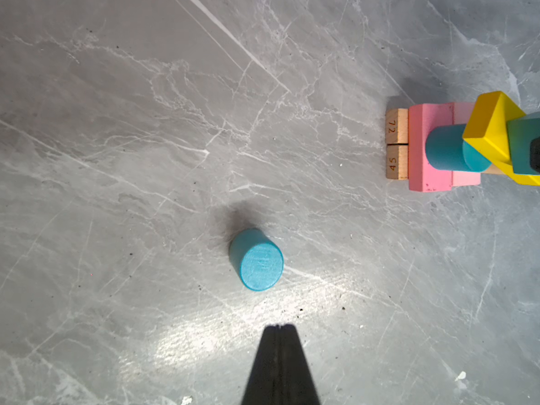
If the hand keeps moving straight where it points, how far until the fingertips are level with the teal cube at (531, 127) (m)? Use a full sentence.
Ignoring sideways offset, the teal cube at (531, 127) is ahead of the fingertips along the approach axis by 0.102m.

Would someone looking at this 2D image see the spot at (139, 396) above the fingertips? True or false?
False.

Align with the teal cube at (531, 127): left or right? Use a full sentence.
Measured against the claw, the teal cube at (531, 127) lies right.

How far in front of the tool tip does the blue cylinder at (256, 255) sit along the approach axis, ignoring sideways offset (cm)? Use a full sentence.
Measured along the approach axis, the fingertips are short of the blue cylinder at (256, 255) by 8.0cm.

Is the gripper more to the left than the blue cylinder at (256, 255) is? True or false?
false

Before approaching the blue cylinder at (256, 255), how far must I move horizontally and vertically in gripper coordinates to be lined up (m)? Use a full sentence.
The in-plane displacement from the gripper axis to the blue cylinder at (256, 255) amounts to 0.012m left and 0.038m down.

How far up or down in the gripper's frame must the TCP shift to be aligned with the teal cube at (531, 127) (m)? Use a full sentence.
The gripper's vertical error to the teal cube at (531, 127), expressed in its own frame, is 0.028m up.

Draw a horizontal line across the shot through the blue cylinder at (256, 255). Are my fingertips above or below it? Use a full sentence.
In the shot, the fingertips are below the blue cylinder at (256, 255).

